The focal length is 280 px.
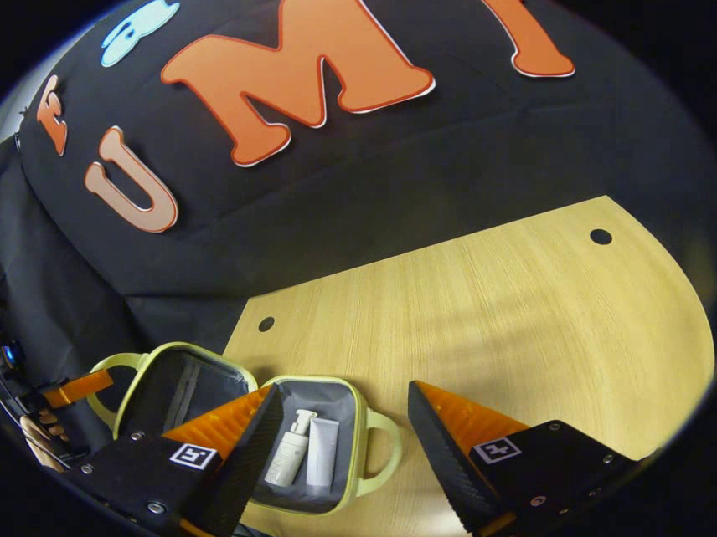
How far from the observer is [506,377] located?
0.34m

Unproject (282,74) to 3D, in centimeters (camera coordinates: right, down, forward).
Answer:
(-10.4, -33.4, 29.4)

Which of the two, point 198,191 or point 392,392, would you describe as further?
point 198,191

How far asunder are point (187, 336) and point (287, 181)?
717mm

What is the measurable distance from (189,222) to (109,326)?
54.7cm

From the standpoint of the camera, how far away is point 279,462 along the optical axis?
306 millimetres

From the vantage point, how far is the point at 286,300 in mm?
737

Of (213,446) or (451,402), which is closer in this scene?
(213,446)

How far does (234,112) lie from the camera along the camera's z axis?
338mm

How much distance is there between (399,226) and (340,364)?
1.127ft

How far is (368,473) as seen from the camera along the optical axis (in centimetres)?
29.6

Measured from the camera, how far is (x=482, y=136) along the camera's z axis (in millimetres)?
389

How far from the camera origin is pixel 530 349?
35.6 centimetres

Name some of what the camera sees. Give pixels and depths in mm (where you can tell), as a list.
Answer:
- wooden table [512, 315]: 418 mm
- lid [177, 386]
- white pump bottle [289, 457]: 315 mm
- handle [126, 360]
- white tube [323, 462]: 304 mm
- pale yellow-green suitcase [358, 475]: 267 mm

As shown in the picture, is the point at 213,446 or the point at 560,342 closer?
the point at 213,446

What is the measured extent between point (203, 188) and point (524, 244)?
0.68 m

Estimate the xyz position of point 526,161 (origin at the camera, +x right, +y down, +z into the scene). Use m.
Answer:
(0.335, -0.238, 0.418)

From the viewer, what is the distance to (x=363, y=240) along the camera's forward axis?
596mm
